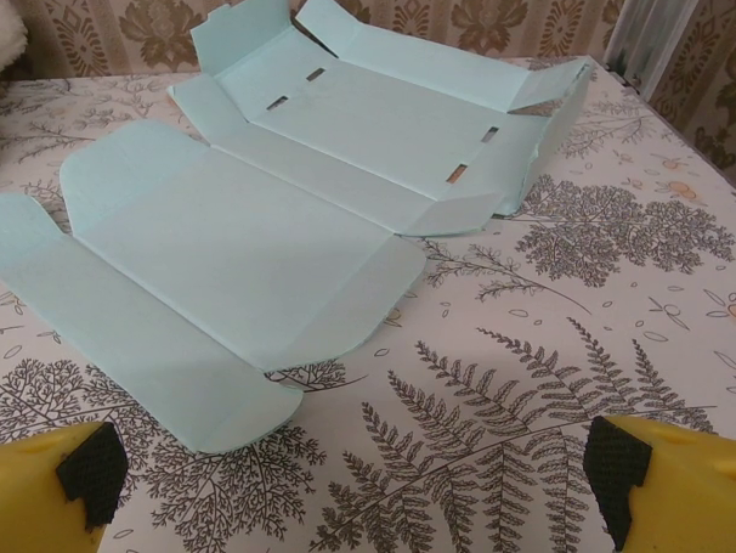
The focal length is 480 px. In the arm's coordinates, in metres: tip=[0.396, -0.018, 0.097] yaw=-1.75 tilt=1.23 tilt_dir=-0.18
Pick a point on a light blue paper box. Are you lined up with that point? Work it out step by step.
Light blue paper box: at (288, 213)
Going straight down, the gripper lands: below the image
Error right in the image ~ -0.035 m
Error up in the image ~ 0.169 m
Image right, in the arm's axes = (cos(yaw), sin(yaw)) = (cos(-1.75), sin(-1.75)) = (-0.178, -0.984)
Image up, in the arm's axes = (-sin(yaw), cos(yaw)) = (0.984, -0.178)
Move = error right * image right + error up * image up = -0.035 * (-0.178, -0.984) + 0.169 * (0.984, -0.178) = (0.173, 0.004) m
New position = tip + move = (0.396, -0.018) + (0.173, 0.004) = (0.569, -0.014) m
Length of the move = sqrt(0.173**2 + 0.004**2) = 0.173 m
Lined up (within 0.02 m)? 0.173 >= 0.02, so no
